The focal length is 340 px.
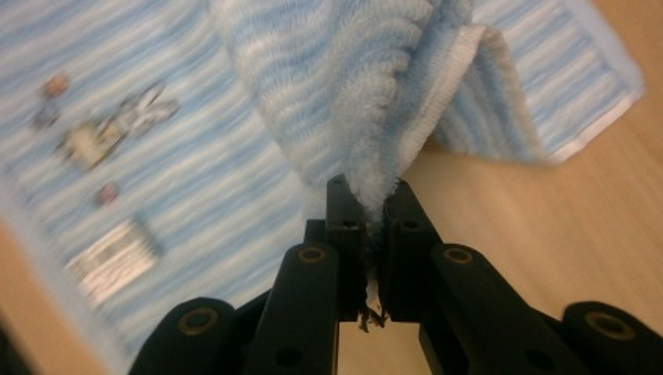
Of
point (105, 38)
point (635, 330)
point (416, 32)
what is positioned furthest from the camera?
point (105, 38)

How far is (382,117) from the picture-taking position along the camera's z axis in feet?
0.344

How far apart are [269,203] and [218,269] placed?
4.4 cm

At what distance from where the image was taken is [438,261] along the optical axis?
71 millimetres

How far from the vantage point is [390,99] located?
103 millimetres

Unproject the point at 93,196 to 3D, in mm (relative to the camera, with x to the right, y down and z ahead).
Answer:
(-124, 5, 175)

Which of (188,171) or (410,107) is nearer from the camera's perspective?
(410,107)

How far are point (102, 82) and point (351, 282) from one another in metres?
0.175

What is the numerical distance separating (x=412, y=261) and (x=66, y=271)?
0.601ft

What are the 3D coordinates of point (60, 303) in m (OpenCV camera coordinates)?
(-0.139, 0.060, 0.173)

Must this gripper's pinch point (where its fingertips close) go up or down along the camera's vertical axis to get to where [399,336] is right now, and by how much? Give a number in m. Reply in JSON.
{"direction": "down", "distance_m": 0.076}

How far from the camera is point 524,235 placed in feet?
0.633

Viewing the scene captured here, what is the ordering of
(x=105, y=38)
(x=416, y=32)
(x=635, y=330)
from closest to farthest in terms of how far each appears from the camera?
(x=635, y=330) < (x=416, y=32) < (x=105, y=38)

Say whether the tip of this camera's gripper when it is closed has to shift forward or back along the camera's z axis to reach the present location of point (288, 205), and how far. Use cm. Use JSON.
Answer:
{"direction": "forward", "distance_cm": 7.0}

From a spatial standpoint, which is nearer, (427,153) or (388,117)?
(388,117)

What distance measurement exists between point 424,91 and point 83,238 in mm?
180

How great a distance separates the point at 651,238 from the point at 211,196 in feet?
0.831

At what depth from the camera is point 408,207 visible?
0.296 ft

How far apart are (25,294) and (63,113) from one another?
9.5 cm

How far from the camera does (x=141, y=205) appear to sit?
17.7 cm

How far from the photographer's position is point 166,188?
0.584ft

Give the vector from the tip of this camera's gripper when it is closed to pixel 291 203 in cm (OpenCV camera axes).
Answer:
(-3.0, 0.2, 7.0)

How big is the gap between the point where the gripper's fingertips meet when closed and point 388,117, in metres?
0.031

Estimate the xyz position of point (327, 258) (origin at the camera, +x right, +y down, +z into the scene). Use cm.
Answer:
(-0.1, 1.5, 7.3)

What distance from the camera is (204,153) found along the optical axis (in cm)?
18.0

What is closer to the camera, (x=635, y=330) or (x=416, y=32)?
(x=635, y=330)

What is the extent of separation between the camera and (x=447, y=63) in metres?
0.107
